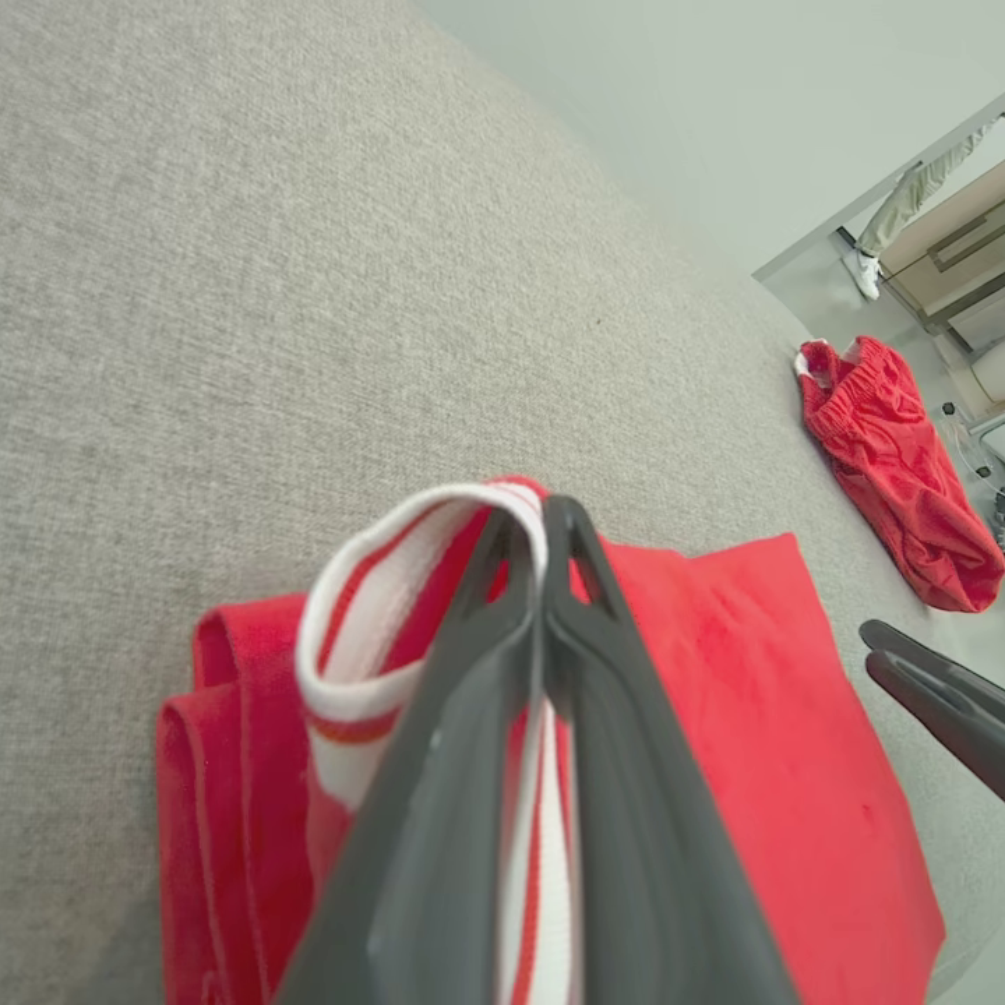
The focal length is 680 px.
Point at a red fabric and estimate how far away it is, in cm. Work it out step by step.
Position in the image: (870, 427)
Endpoints: (851, 497), (944, 451)
Span in pixels = √((944 − 851)² + (497 − 451)²) = 104 px
Actual span ≈ 6.2 cm
Distance from the camera = focal length × actual span / span in pixels = 680 × 6.2 / 104 = 40.5 cm
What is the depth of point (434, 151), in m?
0.24
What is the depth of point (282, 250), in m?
0.17
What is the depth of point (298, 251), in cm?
17.1
